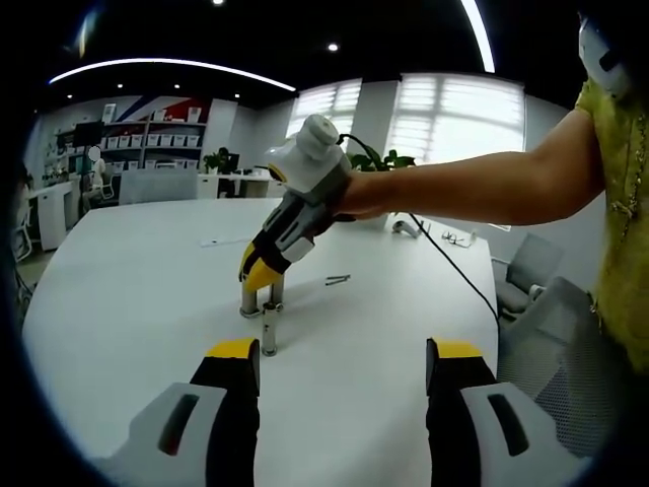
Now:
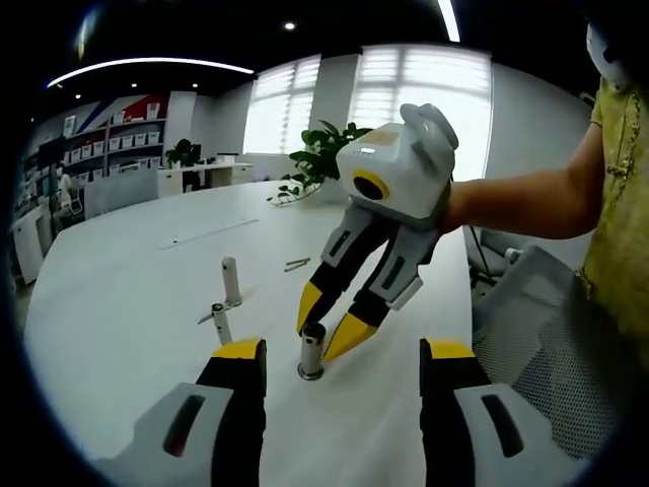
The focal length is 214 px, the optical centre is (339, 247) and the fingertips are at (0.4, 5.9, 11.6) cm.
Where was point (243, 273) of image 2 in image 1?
[288, 281]
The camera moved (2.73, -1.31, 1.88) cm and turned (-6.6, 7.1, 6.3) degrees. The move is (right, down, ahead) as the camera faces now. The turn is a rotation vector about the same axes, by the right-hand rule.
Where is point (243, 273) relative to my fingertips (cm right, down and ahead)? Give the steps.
Same point in image 1: (288, 281)
Lens distortion: too large to triangulate
Estimated depth: about 32.9 cm
Right of the camera: about -15.8 cm
Down from the camera: about 4.3 cm
Offset = (right, down, depth) - fingertips = (-15.8, 4.3, 32.9) - (0.4, 5.9, 11.6) = (-16.2, -1.6, 21.3) cm
Would the fingertips close on that exact spot? no
